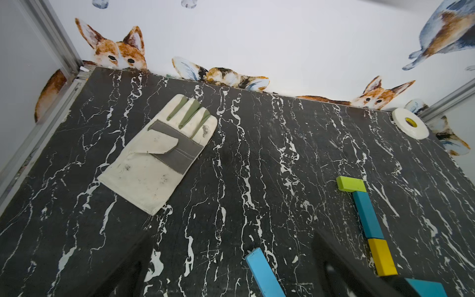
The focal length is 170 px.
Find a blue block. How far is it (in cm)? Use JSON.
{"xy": [263, 273], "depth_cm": 26.3}
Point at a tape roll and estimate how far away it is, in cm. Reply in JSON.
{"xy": [411, 125], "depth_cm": 57.2}
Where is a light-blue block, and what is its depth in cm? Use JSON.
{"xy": [421, 286], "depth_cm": 30.3}
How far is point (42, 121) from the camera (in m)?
0.376
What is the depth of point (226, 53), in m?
0.448
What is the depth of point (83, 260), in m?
0.241
